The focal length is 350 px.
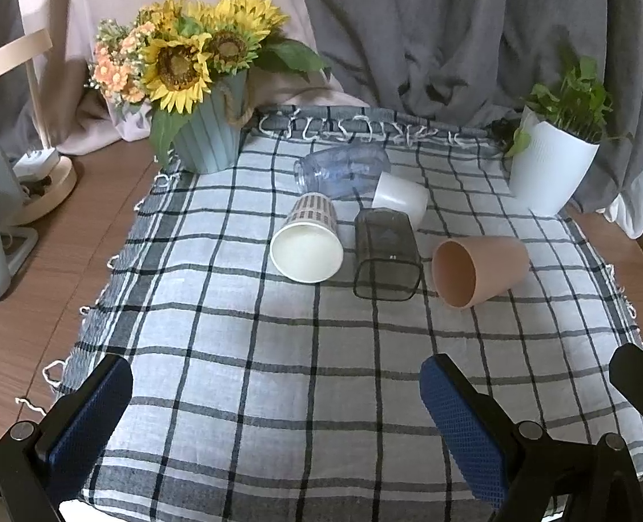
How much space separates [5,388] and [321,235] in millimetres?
392

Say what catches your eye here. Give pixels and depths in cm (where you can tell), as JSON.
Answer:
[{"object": "white cup", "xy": [400, 200], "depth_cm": 40.2}, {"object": "wooden table", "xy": [11, 326], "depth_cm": 30.1}, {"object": "dark clear square cup", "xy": [386, 252]}, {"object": "patterned paper cup", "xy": [308, 238], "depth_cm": 34.9}, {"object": "checked cloth", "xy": [280, 383], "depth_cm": 30.0}, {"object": "clear bluish cup", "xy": [338, 167]}]

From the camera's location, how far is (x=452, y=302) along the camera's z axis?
0.364 meters

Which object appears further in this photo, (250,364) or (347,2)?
(347,2)

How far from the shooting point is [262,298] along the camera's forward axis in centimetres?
36.3

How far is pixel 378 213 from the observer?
0.384m

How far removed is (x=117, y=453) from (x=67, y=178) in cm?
46.0

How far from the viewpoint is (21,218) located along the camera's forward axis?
1.336 ft

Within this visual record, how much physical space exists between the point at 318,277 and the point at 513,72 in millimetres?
553

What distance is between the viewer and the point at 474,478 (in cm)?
7.1

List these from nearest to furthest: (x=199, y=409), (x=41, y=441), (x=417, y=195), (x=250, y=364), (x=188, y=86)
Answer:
1. (x=41, y=441)
2. (x=199, y=409)
3. (x=250, y=364)
4. (x=188, y=86)
5. (x=417, y=195)

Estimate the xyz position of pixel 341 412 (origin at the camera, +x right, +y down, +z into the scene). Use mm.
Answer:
(20, 131, 285)

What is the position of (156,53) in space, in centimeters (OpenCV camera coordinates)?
(-17.7, -23.4, 31.0)

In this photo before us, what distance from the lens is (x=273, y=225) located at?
0.442m

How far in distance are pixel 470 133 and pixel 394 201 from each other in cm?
33.1

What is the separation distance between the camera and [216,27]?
334mm

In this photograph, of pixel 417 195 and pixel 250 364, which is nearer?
pixel 250 364

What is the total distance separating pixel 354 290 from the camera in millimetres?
374
